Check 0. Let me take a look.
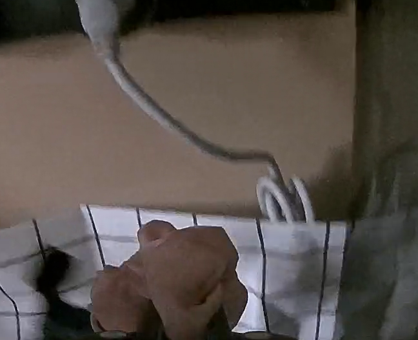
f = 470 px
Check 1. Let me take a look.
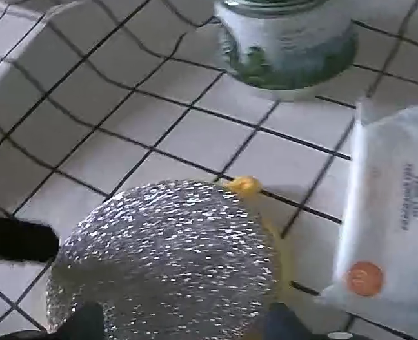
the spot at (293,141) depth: 10in
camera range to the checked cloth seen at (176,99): 12in
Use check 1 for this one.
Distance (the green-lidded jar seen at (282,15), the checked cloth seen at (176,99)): 4in
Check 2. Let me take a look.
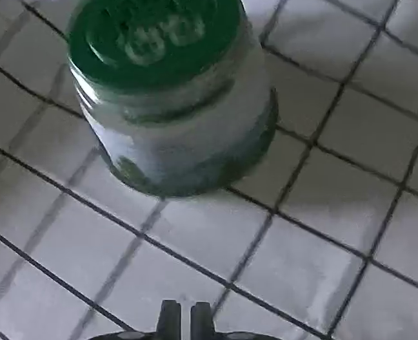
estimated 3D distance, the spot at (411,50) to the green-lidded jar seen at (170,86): 5in
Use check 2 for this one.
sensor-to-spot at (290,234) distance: 8in
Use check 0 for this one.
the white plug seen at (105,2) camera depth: 9in
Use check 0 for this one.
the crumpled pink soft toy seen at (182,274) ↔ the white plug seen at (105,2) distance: 7in
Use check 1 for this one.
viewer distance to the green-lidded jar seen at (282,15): 9in
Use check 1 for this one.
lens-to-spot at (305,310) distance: 8in
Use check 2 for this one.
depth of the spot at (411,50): 8in
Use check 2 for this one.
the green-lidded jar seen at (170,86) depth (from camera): 6in
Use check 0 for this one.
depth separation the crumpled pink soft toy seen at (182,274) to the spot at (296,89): 8in
